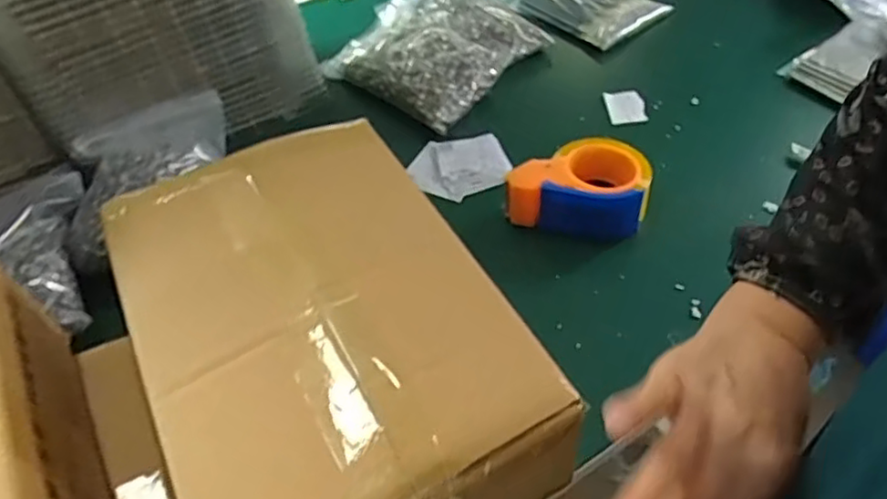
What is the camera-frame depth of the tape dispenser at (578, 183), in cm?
67.7
